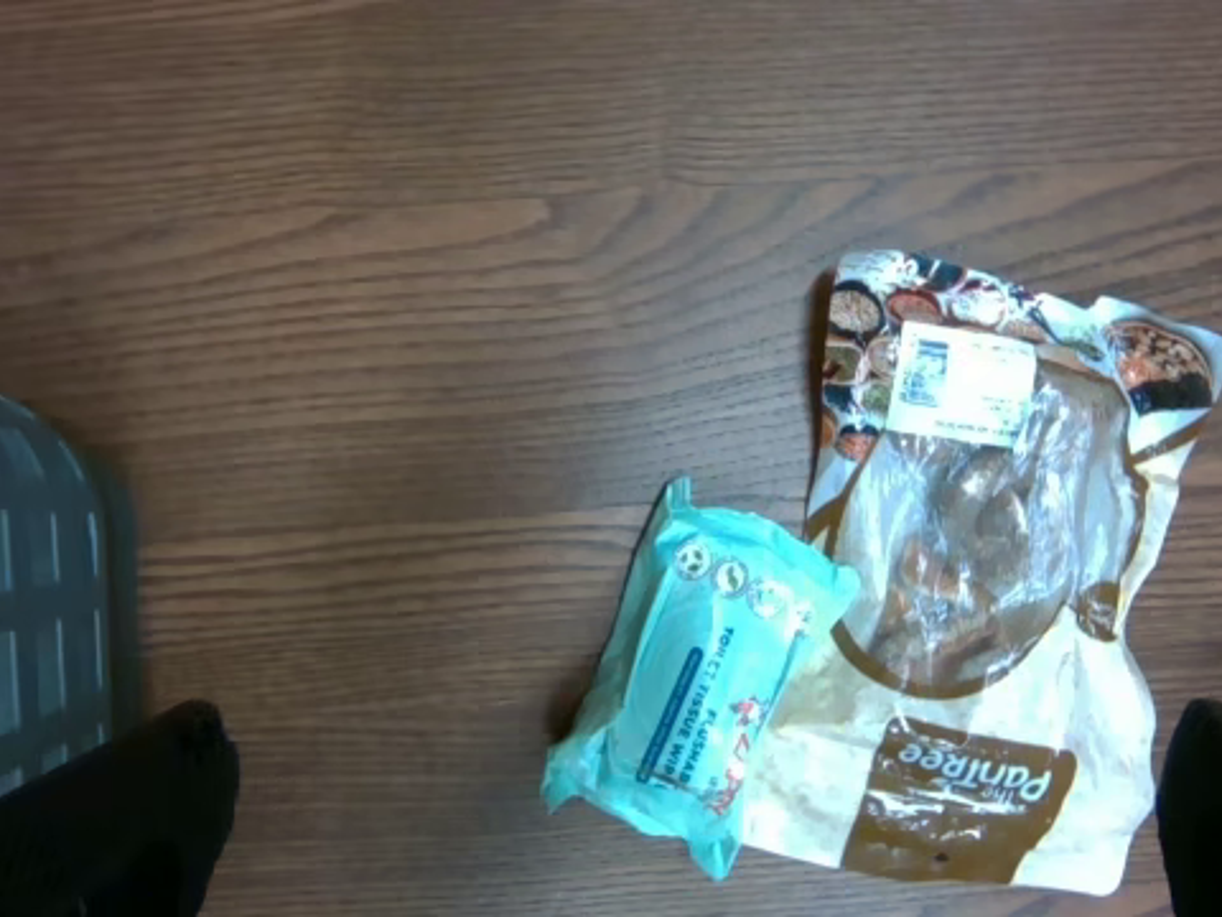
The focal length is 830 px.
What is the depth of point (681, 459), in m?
0.321
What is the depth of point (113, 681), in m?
0.301
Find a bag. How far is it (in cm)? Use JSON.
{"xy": [734, 599], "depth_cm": 29.4}
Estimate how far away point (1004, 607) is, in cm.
29.5
